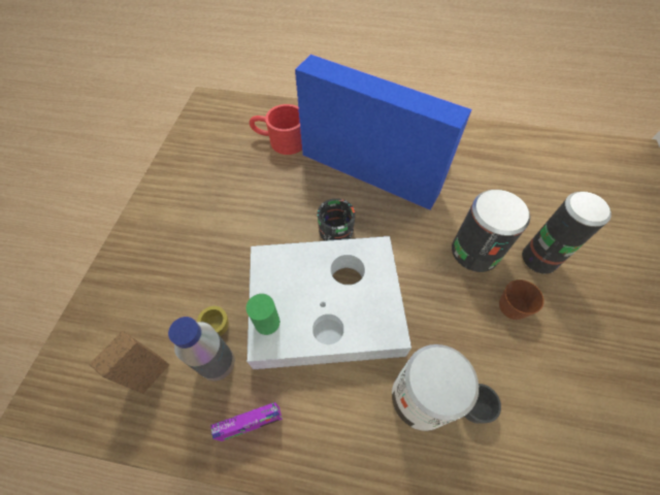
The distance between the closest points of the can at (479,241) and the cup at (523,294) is 3 centimeters.
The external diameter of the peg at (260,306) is 3 centimeters.
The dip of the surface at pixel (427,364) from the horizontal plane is 0 degrees.
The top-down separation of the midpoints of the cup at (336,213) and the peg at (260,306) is 19 centimeters.
